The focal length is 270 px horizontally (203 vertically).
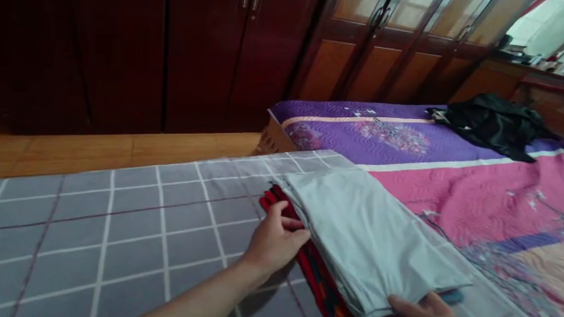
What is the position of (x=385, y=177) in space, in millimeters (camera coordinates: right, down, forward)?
(353, 81, 972)

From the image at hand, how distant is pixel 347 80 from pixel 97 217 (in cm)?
167.0

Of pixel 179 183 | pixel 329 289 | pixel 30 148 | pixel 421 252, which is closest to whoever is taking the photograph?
pixel 329 289

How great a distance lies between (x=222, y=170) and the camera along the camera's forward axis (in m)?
0.556

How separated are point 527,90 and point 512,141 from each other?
3.180ft

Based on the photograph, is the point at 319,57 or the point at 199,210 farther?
the point at 319,57

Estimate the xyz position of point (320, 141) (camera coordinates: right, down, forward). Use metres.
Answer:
(0.150, -0.093, 1.064)

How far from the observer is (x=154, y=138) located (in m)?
1.647

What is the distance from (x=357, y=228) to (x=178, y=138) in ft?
4.878

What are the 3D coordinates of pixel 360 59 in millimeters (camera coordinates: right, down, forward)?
(492, -829, 1618)

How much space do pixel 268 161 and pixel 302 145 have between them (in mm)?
490

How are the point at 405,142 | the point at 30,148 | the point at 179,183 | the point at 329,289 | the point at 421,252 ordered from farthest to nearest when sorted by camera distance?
the point at 30,148 → the point at 405,142 → the point at 179,183 → the point at 421,252 → the point at 329,289

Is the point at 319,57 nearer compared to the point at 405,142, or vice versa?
the point at 405,142

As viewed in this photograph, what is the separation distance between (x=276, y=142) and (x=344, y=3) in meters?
1.022

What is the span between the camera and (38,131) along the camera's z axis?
4.797ft

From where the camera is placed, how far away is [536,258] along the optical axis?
83.7 cm

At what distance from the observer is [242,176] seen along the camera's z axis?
1.805 feet

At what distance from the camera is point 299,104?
1284 mm

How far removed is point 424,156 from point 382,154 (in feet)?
0.687

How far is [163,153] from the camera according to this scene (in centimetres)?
154.1

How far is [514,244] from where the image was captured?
33.89 inches

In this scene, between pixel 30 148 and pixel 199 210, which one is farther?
pixel 30 148

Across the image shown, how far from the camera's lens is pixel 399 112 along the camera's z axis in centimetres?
150.4
